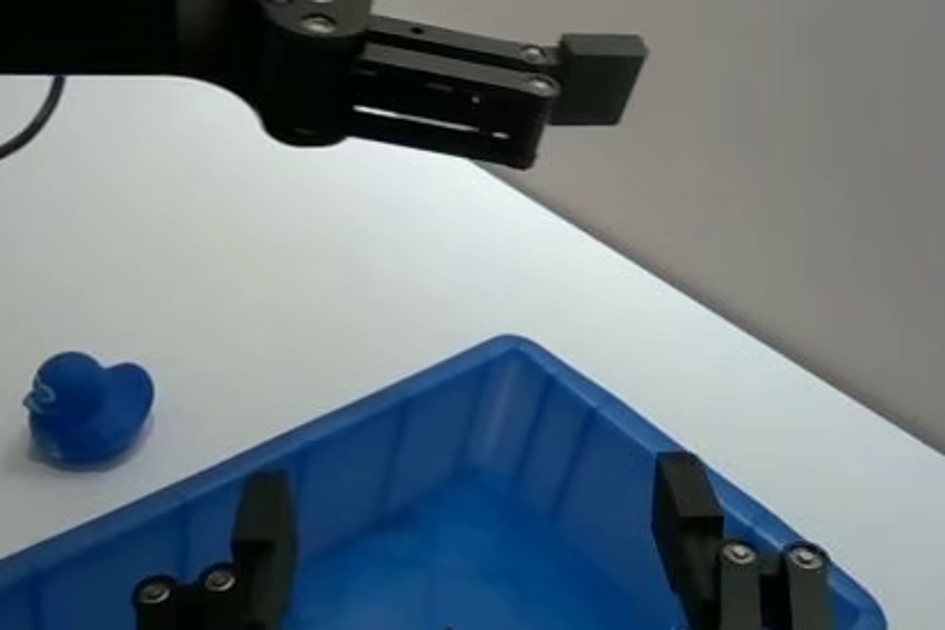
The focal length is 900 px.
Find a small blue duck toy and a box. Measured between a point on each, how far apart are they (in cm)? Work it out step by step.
Small blue duck toy: pixel (85, 407), depth ≈ 36.8 cm
Box: pixel (405, 457), depth ≈ 35.1 cm
Offset across the image ≈ 13.3 cm
Depth offset = 36.8 - 35.1 = 1.7 cm
Straight-line distance = √(offset across the image² + depth offset²) = √(13.3² + 1.7²) = 13.4 cm
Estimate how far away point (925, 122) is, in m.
0.465
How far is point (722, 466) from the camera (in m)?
0.449
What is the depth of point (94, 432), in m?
0.370
